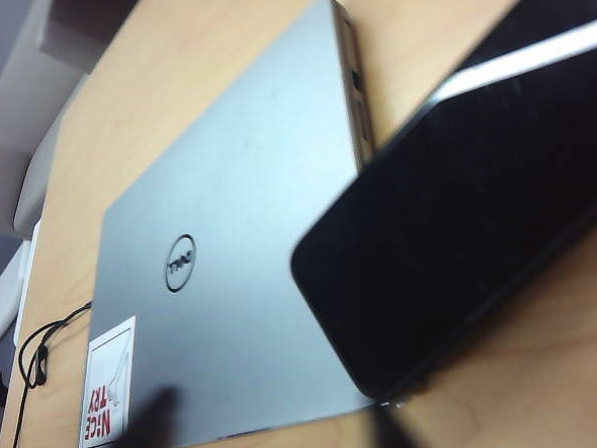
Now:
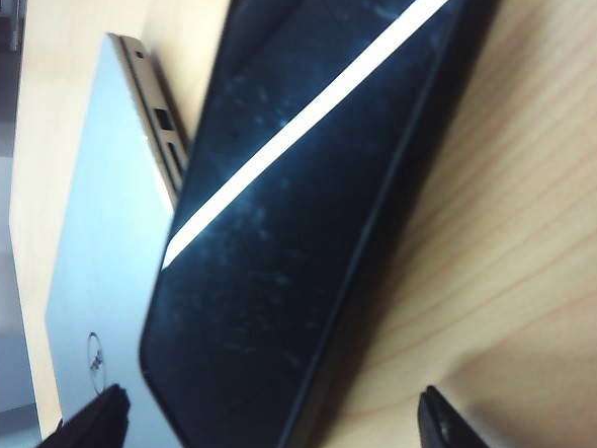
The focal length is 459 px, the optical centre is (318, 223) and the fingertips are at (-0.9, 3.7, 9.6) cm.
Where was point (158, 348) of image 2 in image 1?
[316, 251]
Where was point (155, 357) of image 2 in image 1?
[309, 258]
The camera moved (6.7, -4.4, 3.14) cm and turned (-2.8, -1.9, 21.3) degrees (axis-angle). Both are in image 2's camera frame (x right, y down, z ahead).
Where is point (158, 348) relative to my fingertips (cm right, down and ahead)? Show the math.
Match in image 1: (316, 251)
Lens distortion: small
Corrected for the turn = (316, 251) rotated by (2.8, 1.9, -21.3) degrees = (337, 225)
Disparity in x = 337 - 158 = 179 px
Pixels from centre = 337 - 318 = 19 px
Depth = (focal length * move right - pixels from centre * move ahead) / disparity = (459 * 6.7 - 19 * 3.14) / 179 = (3075.3 - 59.66) / 179 = 3015.64 / 179 = 16.8 cm
Right of the camera = (x - centre x) * depth / focal length = (158 - 318) * 16.8 / 459 = -5.9 cm
Down from the camera = (y - centre y) * depth / focal length = (348 - 223) * 16.8 / 459 = 4.6 cm
Offset = (right, down, depth) - fingertips = (-5.9, 4.6, 16.8) - (-0.9, 3.7, 9.6) = (-5.0, 0.9, 7.2) cm
If I closed now, would that point be between the fingertips? no
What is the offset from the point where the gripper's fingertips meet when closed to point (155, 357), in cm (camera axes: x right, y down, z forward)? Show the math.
Match in image 1: (309, 258)
Lens distortion: small
Corrected for the turn = (309, 258) rotated by (2.8, 1.9, -21.3) degrees = (333, 234)
Disparity in x = 333 - 155 = 178 px
Pixels from centre = 333 - 318 = 15 px
Depth = (focal length * move right - pixels from centre * move ahead) / disparity = (459 * 6.7 - 15 * 3.14) / 178 = (3075.3 - 47.1) / 178 = 3028.2 / 178 = 17.0 cm
Right of the camera = (x - centre x) * depth / focal length = (155 - 318) * 17.0 / 459 = -6.0 cm
Down from the camera = (y - centre y) * depth / focal length = (357 - 223) * 17.0 / 459 = 5.0 cm
Offset = (right, down, depth) - fingertips = (-6.0, 5.0, 17.0) - (-0.9, 3.7, 9.6) = (-5.1, 1.3, 7.4) cm
If I closed now, would that point be between the fingertips? no
